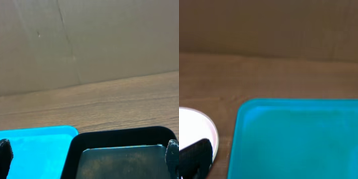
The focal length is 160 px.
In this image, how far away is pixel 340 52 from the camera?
637 millimetres

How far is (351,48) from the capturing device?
624 millimetres

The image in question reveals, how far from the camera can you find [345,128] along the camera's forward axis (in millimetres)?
357

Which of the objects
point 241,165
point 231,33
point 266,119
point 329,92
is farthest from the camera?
point 231,33

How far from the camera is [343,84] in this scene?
0.517 metres

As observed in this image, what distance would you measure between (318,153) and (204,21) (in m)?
0.541

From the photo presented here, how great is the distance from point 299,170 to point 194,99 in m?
0.297

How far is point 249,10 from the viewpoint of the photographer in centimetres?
54.7

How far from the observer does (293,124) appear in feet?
1.197

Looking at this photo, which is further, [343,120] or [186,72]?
[186,72]

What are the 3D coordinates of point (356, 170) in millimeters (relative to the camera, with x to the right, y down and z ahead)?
(161, 149, 278)

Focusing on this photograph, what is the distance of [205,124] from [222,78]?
0.203 meters

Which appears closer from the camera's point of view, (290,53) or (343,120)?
(343,120)

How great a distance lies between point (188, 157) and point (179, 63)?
1.831 ft

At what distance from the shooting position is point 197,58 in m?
0.601

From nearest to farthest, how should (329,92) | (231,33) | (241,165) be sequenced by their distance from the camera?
(241,165), (329,92), (231,33)

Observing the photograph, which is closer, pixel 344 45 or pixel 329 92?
pixel 329 92

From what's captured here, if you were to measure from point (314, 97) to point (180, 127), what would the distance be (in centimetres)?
32.6

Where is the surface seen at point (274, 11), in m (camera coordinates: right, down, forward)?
(0.021, -0.260, 0.546)

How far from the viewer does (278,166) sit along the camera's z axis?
284 millimetres

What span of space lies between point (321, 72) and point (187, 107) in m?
0.429

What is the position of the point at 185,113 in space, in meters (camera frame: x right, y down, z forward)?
(-0.163, 0.047, 0.348)

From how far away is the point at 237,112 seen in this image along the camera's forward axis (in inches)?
15.48
